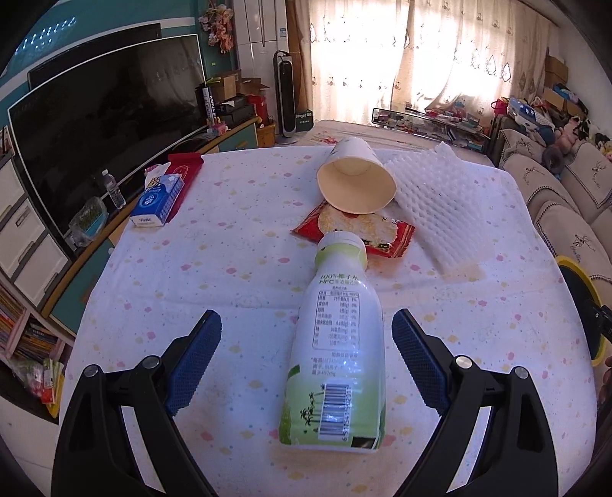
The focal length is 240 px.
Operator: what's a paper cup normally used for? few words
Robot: holding drinks
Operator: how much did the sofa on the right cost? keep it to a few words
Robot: can't tell from the photo
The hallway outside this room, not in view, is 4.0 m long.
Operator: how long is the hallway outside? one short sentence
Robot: The hallway is 4.0 m long.
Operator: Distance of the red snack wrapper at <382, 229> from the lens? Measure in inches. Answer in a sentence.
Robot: The red snack wrapper at <382, 229> has a depth from the camera of 8.9 in.
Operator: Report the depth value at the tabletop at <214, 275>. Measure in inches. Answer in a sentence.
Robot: From where the picture was taken, the tabletop at <214, 275> is about 7.9 in away.
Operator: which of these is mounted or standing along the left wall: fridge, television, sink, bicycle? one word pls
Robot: Television
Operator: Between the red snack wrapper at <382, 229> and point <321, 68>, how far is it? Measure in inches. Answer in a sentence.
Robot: The straight-line distance between point <321, 68> and the red snack wrapper at <382, 229> is 106.6 in.
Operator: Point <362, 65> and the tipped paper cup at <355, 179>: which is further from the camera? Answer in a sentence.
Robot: Of the two, point <362, 65> and the tipped paper cup at <355, 179>, the farther is point <362, 65>.
